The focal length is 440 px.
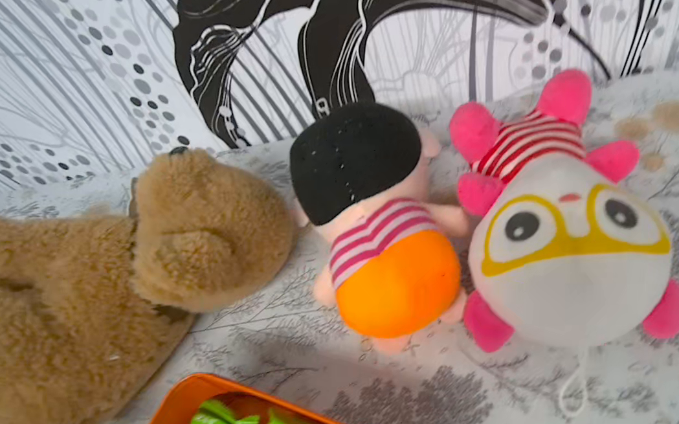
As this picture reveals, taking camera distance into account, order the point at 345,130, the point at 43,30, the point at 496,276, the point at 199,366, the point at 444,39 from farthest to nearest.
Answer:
1. the point at 43,30
2. the point at 444,39
3. the point at 199,366
4. the point at 345,130
5. the point at 496,276

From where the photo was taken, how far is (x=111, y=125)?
0.566 metres

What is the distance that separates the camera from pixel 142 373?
0.359 metres

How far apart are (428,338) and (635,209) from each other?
164 millimetres

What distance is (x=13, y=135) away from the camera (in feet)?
1.981

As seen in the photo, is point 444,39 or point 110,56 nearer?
point 444,39

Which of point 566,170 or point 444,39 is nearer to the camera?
point 566,170

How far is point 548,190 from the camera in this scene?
0.249m

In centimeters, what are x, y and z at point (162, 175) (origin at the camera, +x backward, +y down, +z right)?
(-35.4, -2.3, -12.2)

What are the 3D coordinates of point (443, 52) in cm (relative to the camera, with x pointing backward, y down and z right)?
(-41.6, -14.3, 10.2)

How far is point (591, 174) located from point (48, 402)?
37.3 centimetres

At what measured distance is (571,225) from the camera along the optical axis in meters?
0.230

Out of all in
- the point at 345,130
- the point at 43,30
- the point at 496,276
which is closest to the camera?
the point at 496,276

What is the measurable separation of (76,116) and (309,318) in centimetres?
37.1

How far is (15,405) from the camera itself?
317 millimetres

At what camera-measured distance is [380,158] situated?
31.9 cm

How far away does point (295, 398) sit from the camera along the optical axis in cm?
33.1

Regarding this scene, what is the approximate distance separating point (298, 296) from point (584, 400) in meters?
0.236

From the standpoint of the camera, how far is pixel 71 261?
1.137 feet

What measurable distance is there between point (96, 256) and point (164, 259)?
0.232 feet

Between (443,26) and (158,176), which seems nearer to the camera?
(158,176)

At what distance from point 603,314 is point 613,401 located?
0.066 meters

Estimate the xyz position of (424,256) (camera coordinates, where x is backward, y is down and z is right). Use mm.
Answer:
(-283, 28, 58)
